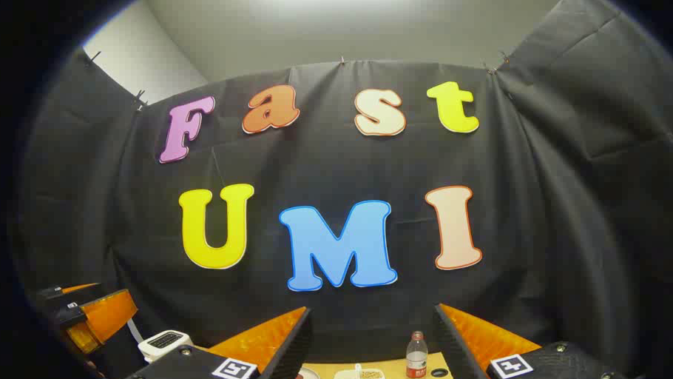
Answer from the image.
Pixel (x=384, y=269) is how far from the camera (m)? Round it. Digits only.
0.66

Please verify whether the lens is less than 0.42 m from pixel (x=339, y=260). Yes or no?
No.

the depth at pixel (x=378, y=180) (m)? Round it. Digits only.
0.73

Let me know whether pixel (x=474, y=158) is farther from the camera than 0.44 m. Yes or no?
Yes.

Does the gap between the lens and pixel (x=250, y=171) exceed 0.57 m? Yes or no?
Yes.

